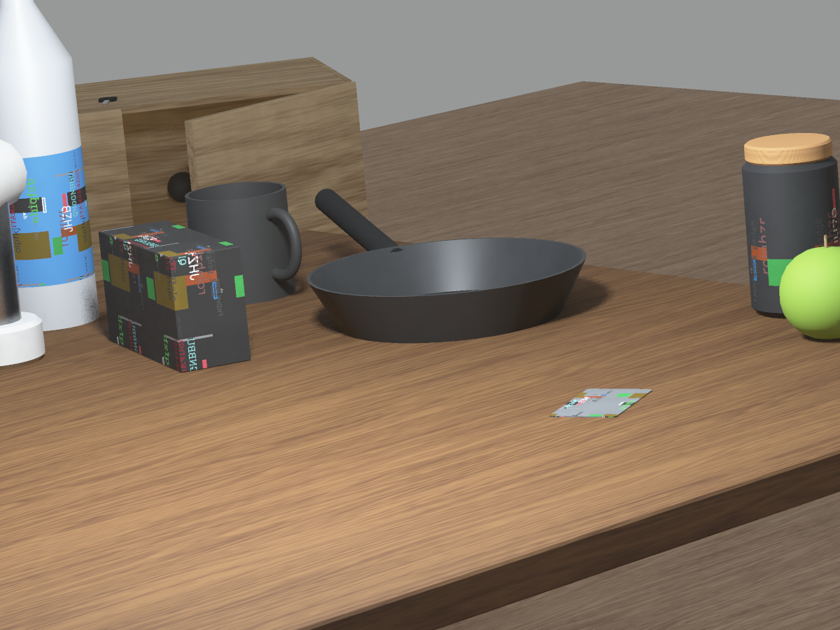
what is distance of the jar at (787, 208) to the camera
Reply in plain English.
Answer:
It's about 309 cm away.
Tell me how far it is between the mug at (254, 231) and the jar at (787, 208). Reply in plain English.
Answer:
approx 52 cm
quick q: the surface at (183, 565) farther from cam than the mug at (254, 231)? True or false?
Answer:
false
